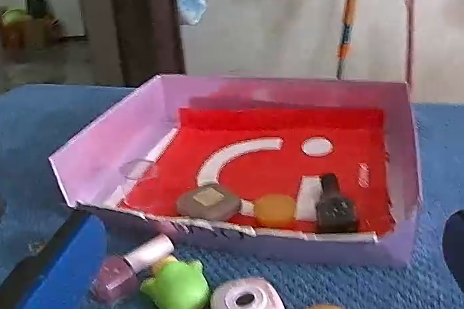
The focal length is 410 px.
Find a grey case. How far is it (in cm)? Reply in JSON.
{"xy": [207, 202], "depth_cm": 34.9}
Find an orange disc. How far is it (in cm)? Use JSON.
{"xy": [276, 211], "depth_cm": 34.0}
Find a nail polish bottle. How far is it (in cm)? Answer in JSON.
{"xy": [128, 271], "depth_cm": 27.7}
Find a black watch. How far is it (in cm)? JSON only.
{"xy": [334, 209], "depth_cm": 32.9}
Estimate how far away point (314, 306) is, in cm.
24.3
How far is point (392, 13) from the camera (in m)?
1.393
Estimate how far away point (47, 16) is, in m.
4.070
